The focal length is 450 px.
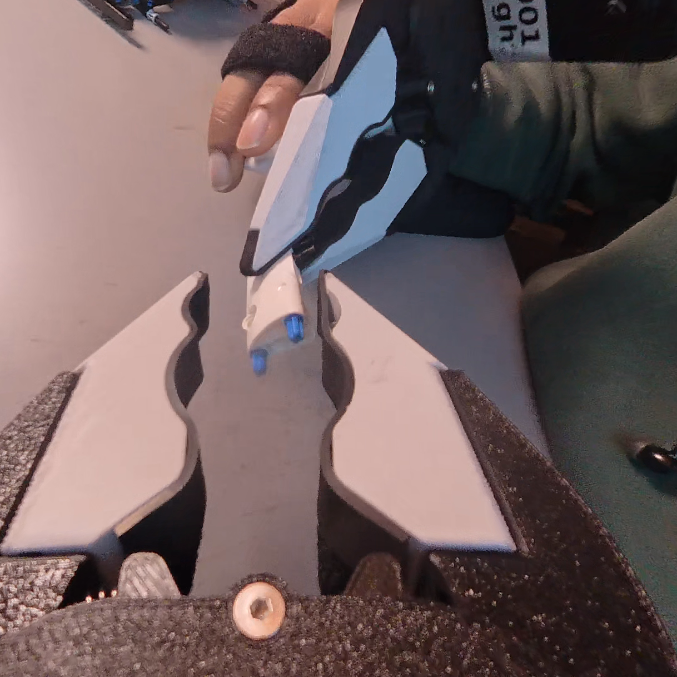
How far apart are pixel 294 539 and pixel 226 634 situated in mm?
138

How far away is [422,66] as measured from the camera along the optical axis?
0.185 meters

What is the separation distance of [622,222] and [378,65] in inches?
11.50

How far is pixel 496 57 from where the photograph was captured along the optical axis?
21.9 cm

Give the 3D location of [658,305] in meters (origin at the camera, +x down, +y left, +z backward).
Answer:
(-0.017, -0.162, -0.262)

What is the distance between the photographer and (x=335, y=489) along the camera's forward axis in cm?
7.3

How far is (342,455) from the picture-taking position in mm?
78

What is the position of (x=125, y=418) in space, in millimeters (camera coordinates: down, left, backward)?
(15, 40, -78)

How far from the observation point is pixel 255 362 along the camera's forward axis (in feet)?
0.476

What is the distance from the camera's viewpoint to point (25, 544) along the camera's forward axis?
57 mm

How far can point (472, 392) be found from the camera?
3.79 inches

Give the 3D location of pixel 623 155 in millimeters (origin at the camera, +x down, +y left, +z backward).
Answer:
(-131, -198, -354)

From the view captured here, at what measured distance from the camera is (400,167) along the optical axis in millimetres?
193

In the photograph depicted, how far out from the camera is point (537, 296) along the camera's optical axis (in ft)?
1.094
